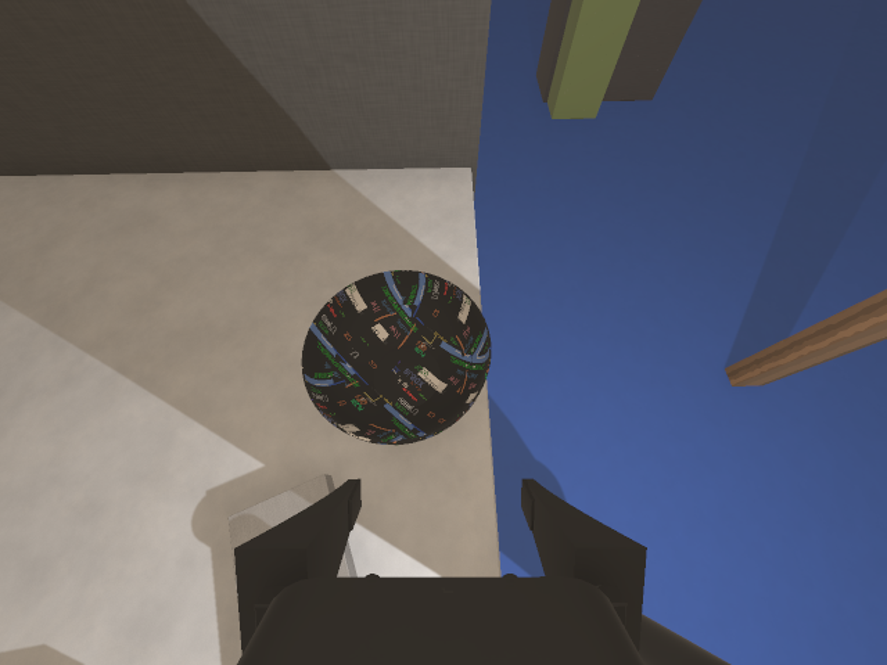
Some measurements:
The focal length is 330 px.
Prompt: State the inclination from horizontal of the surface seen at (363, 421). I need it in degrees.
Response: 54°.

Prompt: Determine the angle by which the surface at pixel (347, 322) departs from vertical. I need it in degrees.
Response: 25°.

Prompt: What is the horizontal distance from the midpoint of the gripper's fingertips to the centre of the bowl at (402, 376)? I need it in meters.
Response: 0.138 meters.

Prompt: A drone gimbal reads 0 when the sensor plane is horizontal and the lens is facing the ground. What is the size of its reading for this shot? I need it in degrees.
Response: 27°.

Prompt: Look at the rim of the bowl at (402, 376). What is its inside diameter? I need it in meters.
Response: 0.177 meters.

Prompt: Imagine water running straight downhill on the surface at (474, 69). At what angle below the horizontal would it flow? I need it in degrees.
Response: 90°.

